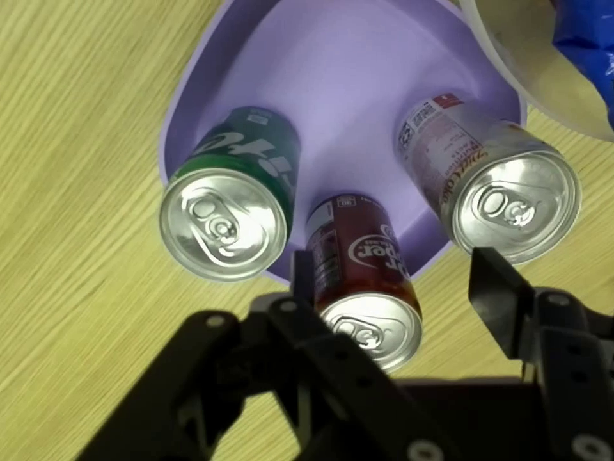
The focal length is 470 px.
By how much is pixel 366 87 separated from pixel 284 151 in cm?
7.6

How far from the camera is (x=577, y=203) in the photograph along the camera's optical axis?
19.4cm

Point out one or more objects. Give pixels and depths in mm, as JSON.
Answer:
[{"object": "frosted bowl", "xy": [541, 71], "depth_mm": 238}, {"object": "Dr Pepper can", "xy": [365, 269], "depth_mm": 225}, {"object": "purple tray", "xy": [343, 77], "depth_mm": 269}, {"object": "Sprite can", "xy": [231, 193], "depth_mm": 188}]

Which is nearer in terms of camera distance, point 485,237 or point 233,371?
point 233,371

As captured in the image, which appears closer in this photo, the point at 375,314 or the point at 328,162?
the point at 375,314

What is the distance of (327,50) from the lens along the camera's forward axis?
0.858 feet

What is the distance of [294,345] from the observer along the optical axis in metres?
0.100

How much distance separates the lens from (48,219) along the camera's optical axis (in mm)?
311

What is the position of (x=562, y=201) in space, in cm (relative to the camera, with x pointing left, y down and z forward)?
(-10.6, -1.2, 19.3)

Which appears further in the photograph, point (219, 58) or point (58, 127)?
point (58, 127)

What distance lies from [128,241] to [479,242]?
0.230 metres

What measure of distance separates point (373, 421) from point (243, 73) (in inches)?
9.09

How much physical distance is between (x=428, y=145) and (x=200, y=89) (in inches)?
5.00

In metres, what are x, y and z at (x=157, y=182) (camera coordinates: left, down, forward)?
(0.096, -0.031, 0.300)

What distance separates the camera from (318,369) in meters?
0.089

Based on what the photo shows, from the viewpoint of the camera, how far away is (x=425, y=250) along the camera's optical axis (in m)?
0.302

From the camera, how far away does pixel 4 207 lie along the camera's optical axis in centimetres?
30.7

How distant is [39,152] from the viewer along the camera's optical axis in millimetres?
290
